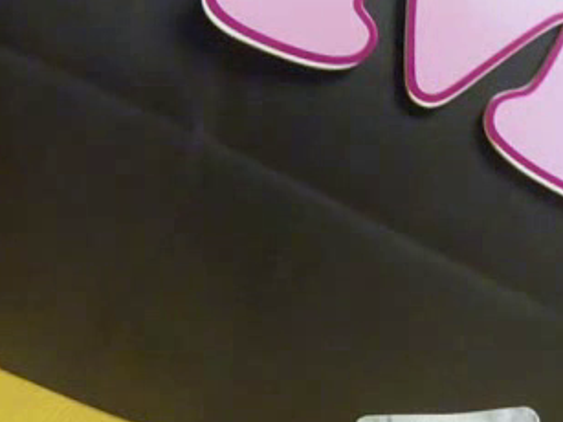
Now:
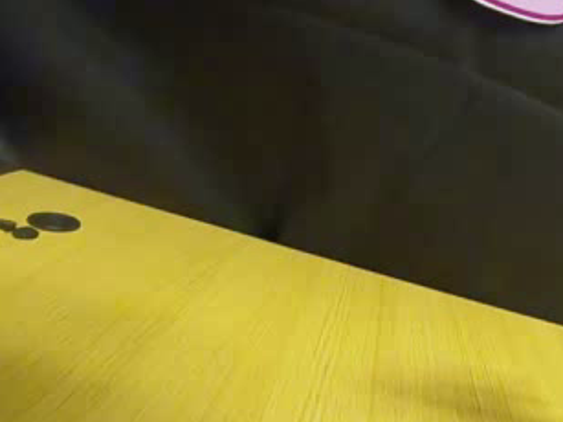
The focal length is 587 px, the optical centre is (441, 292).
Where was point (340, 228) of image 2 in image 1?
[42, 350]
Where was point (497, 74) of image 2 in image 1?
[245, 142]
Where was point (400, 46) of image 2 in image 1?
[117, 97]
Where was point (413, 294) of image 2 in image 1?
out of view
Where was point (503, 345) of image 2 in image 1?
out of view
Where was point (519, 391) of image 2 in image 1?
out of view
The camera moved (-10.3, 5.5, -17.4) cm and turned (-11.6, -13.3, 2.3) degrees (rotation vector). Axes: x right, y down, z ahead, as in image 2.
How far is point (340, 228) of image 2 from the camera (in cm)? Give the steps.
Same point in image 1: (42, 350)
Lens distortion: too large to triangulate
Depth by eye ≈ 61.6 cm
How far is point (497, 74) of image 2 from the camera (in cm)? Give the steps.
Same point in image 1: (245, 142)
Lens distortion: too large to triangulate
Depth by eye ≈ 52.4 cm
